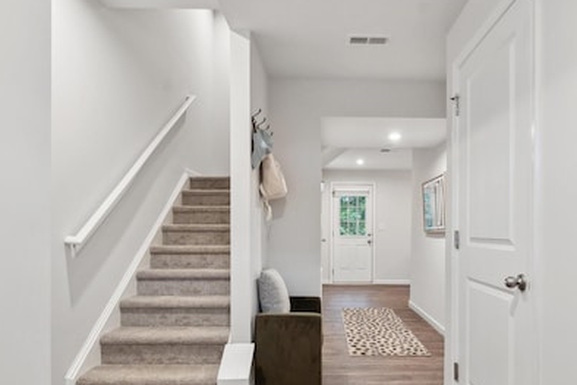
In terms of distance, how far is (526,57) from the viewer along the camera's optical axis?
156 centimetres

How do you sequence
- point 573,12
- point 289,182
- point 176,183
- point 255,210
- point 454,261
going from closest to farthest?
point 573,12
point 454,261
point 255,210
point 289,182
point 176,183

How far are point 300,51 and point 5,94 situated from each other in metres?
2.49

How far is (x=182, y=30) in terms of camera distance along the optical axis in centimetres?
451

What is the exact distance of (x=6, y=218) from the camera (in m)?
0.85

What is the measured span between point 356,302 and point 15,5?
5.70m

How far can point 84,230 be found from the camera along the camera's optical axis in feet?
8.21

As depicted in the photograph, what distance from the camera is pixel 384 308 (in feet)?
18.0

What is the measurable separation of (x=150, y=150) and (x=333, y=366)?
2294 millimetres

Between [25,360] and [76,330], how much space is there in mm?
1804

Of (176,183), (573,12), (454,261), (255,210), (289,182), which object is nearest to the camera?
(573,12)

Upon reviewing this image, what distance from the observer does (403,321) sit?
4.67m

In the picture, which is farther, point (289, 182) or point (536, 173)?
point (289, 182)

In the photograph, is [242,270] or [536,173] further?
[242,270]

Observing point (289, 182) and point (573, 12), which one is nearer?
point (573, 12)

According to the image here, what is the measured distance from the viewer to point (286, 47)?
3.06 metres

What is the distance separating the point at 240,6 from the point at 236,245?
1.44m

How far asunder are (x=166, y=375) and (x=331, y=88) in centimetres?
262

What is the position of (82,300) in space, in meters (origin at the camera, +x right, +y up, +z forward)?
(-1.26, -0.68, 2.52)

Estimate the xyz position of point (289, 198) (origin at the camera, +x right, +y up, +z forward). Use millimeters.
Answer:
(19, -67, 3520)

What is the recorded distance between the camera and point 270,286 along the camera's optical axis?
2.72 meters

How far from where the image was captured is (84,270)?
101 inches

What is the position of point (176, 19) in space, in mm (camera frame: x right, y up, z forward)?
(-1097, 1700, 4316)
